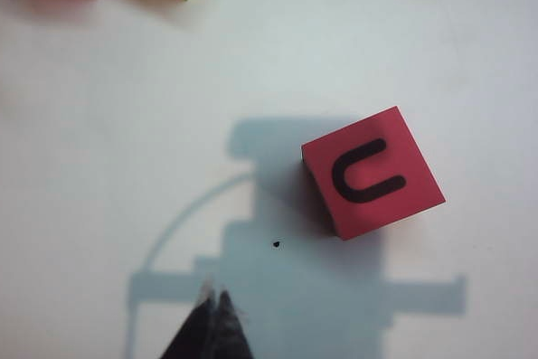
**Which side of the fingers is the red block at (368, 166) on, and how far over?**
2.4 in right

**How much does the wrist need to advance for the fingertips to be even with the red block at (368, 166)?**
about 3.9 in

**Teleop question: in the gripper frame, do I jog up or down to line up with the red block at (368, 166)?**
down

